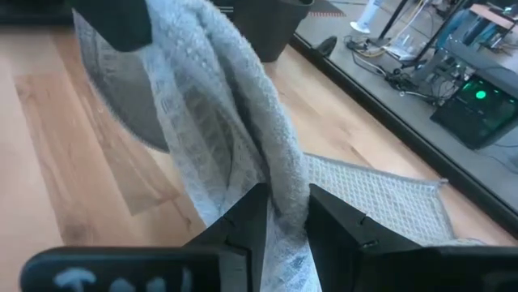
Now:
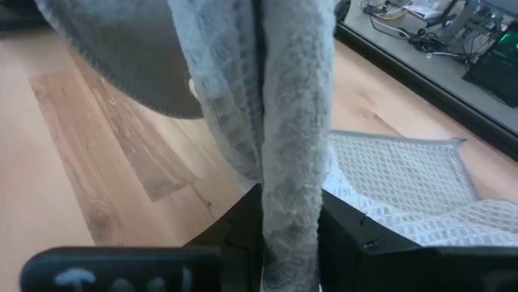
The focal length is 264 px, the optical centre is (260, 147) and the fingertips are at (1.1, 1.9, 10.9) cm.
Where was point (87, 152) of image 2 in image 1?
[69, 158]
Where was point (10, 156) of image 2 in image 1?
out of view
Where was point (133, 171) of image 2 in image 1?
[115, 183]
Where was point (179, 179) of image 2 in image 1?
[160, 194]
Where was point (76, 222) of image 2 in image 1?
[49, 231]
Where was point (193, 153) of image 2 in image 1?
[176, 170]
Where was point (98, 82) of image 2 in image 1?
[87, 88]
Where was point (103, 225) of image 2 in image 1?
[78, 235]
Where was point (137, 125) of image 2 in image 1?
[122, 135]
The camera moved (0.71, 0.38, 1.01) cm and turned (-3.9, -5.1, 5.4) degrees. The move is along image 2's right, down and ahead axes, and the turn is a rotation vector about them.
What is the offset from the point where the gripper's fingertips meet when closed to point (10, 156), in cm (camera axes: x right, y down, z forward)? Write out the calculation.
In image 1: out of view, so can't triangulate
Depth by eye ≈ 20.5 cm
Right of the camera ≈ -19.6 cm
Down from the camera ≈ 0.7 cm
Offset = (right, down, depth) − fingertips = (-19.6, 0.7, 20.5) − (1.1, 1.9, 10.9) = (-20.7, -1.2, 9.6) cm
Between the fingers? no
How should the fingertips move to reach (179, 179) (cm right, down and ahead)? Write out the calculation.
In image 1: (160, 194)
Lens distortion: small
Corrected for the turn = (160, 194) rotated by (3.9, 5.1, -5.4) degrees = (191, 182)
Parallax in x = 191 − 179 = 12 px
Pixels from centre = 191 − 260 = -69 px
Depth = (focal length × move right − pixels from centre × move ahead) ÷ parallax = (264 × 0.71 − (-69) × 1.01) ÷ 12 = (187.44 − (-69.69)) ÷ 12 = 257.13 ÷ 12 = 21.4 cm
Right of the camera = (x − centre x) × depth ÷ focal length = (179 − 260) × 21.4 ÷ 264 = -6.6 cm
Down from the camera = (y − centre y) × depth ÷ focal length = (179 − 147) × 21.4 ÷ 264 = 2.6 cm
Offset = (right, down, depth) − fingertips = (-6.6, 2.6, 21.4) − (1.1, 1.9, 10.9) = (-7.7, 0.7, 10.5) cm
Between the fingers? no
